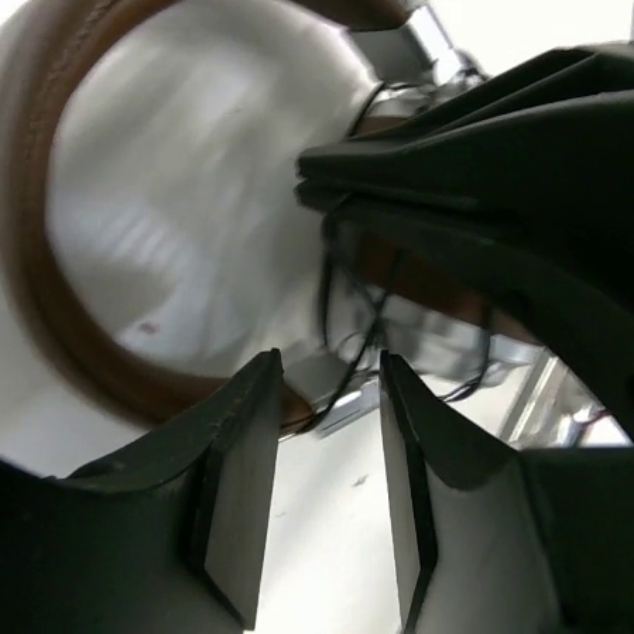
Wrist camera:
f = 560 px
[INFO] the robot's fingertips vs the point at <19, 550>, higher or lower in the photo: higher
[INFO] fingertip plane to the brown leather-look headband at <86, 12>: 3 centimetres
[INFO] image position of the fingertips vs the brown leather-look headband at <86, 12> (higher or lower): lower
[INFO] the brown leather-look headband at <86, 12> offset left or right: left by 5 centimetres
